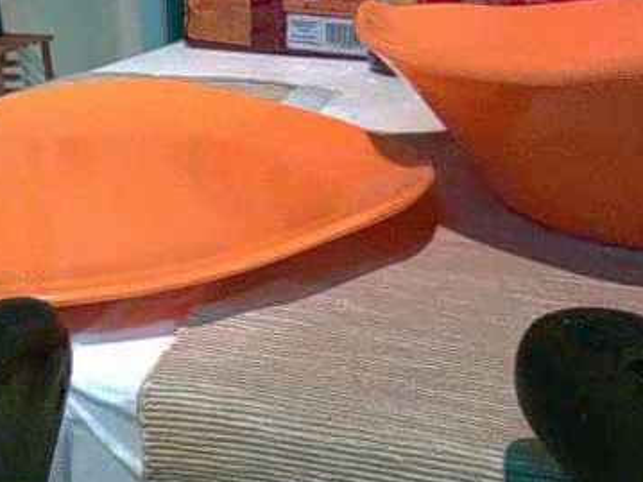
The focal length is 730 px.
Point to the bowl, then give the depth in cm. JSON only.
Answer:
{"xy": [604, 104], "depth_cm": 17.0}

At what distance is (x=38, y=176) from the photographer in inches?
10.55

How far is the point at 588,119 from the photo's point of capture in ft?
0.581

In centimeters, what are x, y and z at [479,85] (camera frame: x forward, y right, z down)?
(18.7, 3.8, -3.8)

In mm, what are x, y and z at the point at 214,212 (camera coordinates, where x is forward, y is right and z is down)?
(235, -35, -9)

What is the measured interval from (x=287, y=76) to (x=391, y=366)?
36.7 centimetres

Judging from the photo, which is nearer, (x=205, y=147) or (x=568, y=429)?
(x=568, y=429)

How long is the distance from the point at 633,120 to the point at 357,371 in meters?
0.084

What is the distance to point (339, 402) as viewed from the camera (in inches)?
5.72

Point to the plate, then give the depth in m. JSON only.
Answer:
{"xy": [51, 192], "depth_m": 0.254}

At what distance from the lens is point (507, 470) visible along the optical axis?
0.426 ft

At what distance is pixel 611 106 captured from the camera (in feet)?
0.556

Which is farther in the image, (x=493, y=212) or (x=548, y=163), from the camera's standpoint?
(x=493, y=212)

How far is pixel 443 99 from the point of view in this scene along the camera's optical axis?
0.684 ft

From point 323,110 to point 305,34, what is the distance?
0.174 meters

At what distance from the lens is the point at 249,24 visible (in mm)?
568

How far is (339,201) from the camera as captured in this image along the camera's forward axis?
226 mm

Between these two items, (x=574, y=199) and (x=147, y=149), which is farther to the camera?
(x=147, y=149)

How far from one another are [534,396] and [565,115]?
0.097 metres
